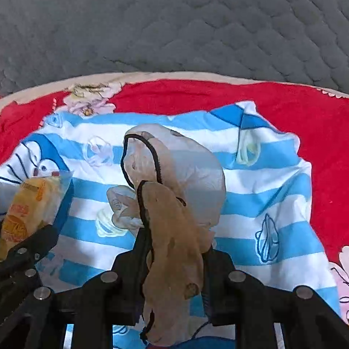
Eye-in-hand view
Operator: Depth of the large grey quilted headboard cushion at <194, 6> from the viewer, in millimetres? Digits only.
Robot: 307
Operator: How much farther into the scene does the spot at <270, 233> lie than the spot at <136, 150>, in millimetres? Digits only.
Robot: 31
Operator: is the spot at <13, 60> nearer to camera compared to the spot at <295, 245>
Answer yes or no.
Robot: No.
Operator: does the spot at <196, 78> sit further than 300 millimetres away from the lens
Answer yes or no.
Robot: Yes.
Operator: The spot at <286, 173> closer than 80 millimetres to the lens? Answer yes or no.
Robot: No.
Operator: From where this photo was taken, how far away is the spot at <267, 343>, in millimetres? Digits only.
Robot: 45
Operator: The large grey quilted headboard cushion at <194, 6> from the spot at <286, 173>, distance, in millimetres? Digits only.
Robot: 332
